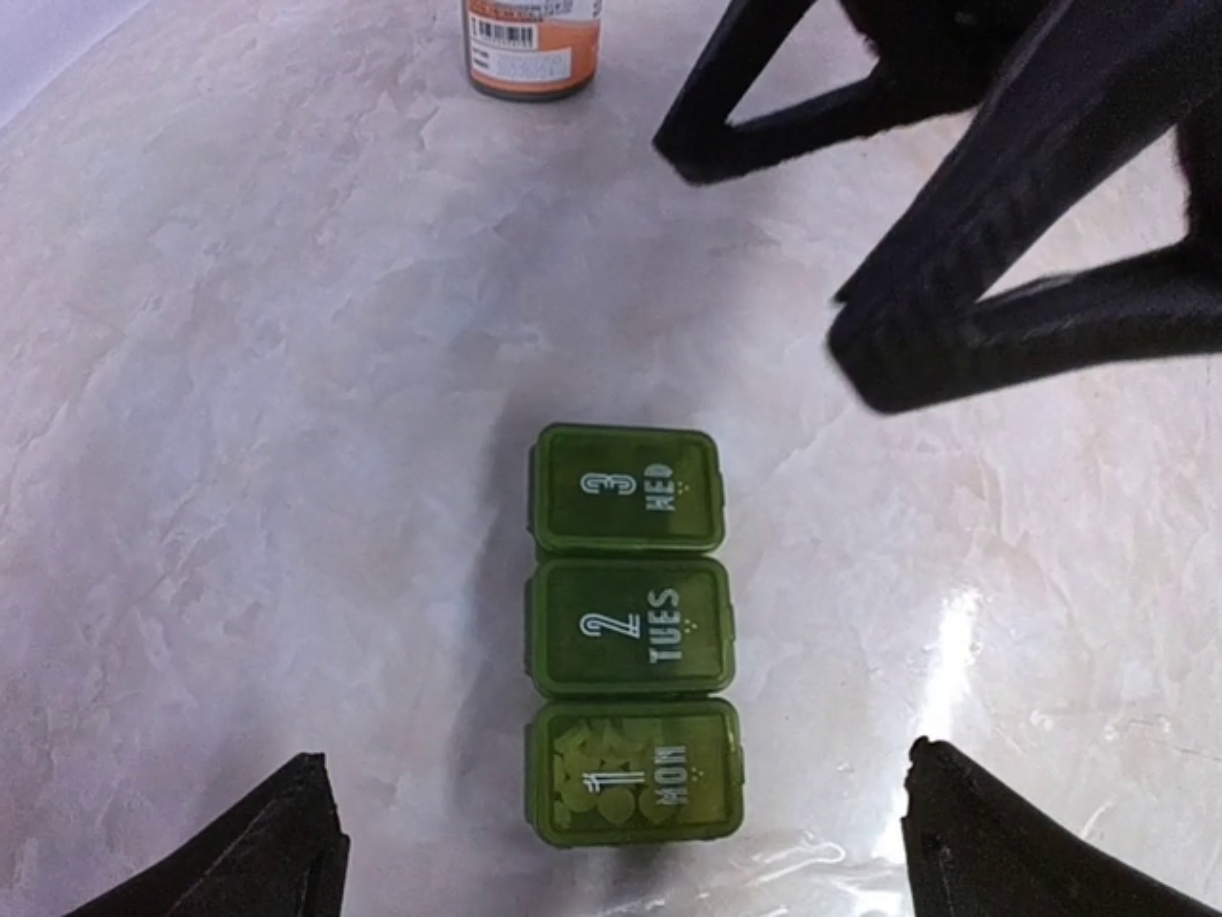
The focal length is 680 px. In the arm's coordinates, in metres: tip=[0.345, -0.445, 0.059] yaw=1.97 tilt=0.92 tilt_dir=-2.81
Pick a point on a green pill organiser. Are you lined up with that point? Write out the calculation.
Green pill organiser: at (634, 772)
Where the gripper would land if it went straight down: (612, 790)
Error right in the image ≈ 0.004 m
Error up in the image ≈ 0.003 m
Image right, in the arm's axes = (cos(yaw), sin(yaw)) = (cos(1.97), sin(1.97)) = (-0.389, 0.921)
Image up, in the arm's axes = (-sin(yaw), cos(yaw)) = (-0.921, -0.389)
Move = error right × image right + error up × image up = 0.004 × (-0.389, 0.921) + 0.003 × (-0.921, -0.389) = (-0.004, 0.003) m
Target = tip + move = (0.345, -0.445) + (-0.004, 0.003) = (0.341, -0.442) m
Length of the move = √((-0.004)² + 0.003²) = 0.005 m
Lined up (within 0.02 m)? 0.005 < 0.02, so yes
